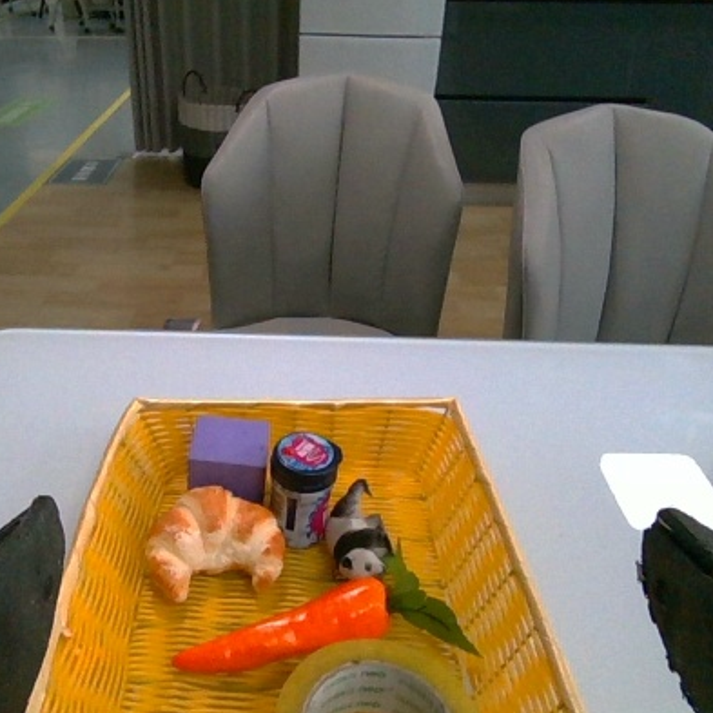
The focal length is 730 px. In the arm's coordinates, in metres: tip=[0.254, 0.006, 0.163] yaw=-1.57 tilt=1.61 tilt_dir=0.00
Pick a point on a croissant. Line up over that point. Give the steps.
Croissant: pixel (214, 530)
Spot straight below the gripper: below the picture
Error right in the picture ≈ -0.044 m
Error up in the picture ≈ 0.310 m
Picture right, in the arm's axes = (cos(yaw), sin(yaw)) = (cos(-1.57), sin(-1.57)) = (0.001, -1.000)
Picture up, in the arm's axes = (-sin(yaw), cos(yaw)) = (1.000, 0.001)
Move = error right · picture right + error up · picture up = -0.044 · (0.001, -1.000) + 0.310 · (1.000, 0.001) = (0.310, 0.044) m
Target = tip + move = (0.254, 0.006) + (0.310, 0.044) = (0.564, 0.050) m
Distance to move = √(0.310² + 0.044²) = 0.313 m
Lined up already (within 0.02 m)? 0.313 ≥ 0.02, so no
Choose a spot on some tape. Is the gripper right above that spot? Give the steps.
Tape: pixel (400, 683)
Spot straight below the gripper: below the picture
Error right in the picture ≈ 0.067 m
Error up in the picture ≈ 0.197 m
Picture right, in the arm's axes = (cos(yaw), sin(yaw)) = (cos(-1.57), sin(-1.57)) = (0.001, -1.000)
Picture up, in the arm's axes = (-sin(yaw), cos(yaw)) = (1.000, 0.001)
Move = error right · picture right + error up · picture up = 0.067 · (0.001, -1.000) + 0.197 · (1.000, 0.001) = (0.197, -0.067) m
Target = tip + move = (0.254, 0.006) + (0.197, -0.067) = (0.451, -0.061) m
Distance to move = √(0.197² + (-0.067)²) = 0.208 m
Lined up (within 0.02 m)? 0.208 ≥ 0.02, so no
